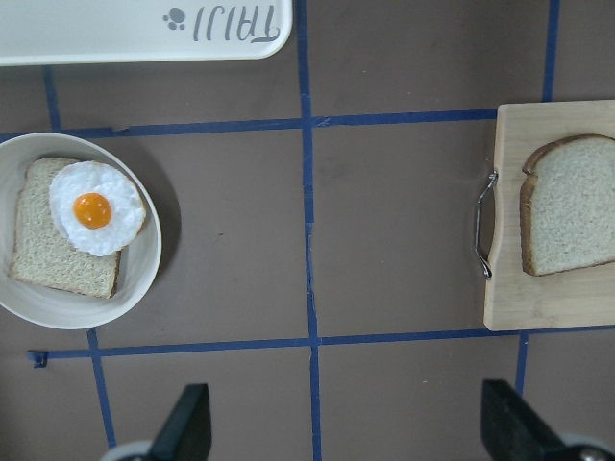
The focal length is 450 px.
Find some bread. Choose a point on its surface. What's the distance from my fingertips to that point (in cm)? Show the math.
Where the fingertips would meet: pixel (342, 391), depth ≈ 16.0 cm
Bread: pixel (567, 204), depth ≈ 43.7 cm
Ahead = object depth - fingertip depth = 43.7 - 16.0 = 27.7 cm
Right of the fingertips ≈ 24.1 cm
Down from the fingertips ≈ -8.4 cm
Straight-line distance = sqrt(ahead^2 + right^2 + down^2) = sqrt(27.7^2 + 24.1^2 + (-8.4)^2) = 37.7 cm
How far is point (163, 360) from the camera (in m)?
0.498
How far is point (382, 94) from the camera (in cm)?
43.0
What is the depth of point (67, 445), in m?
0.524
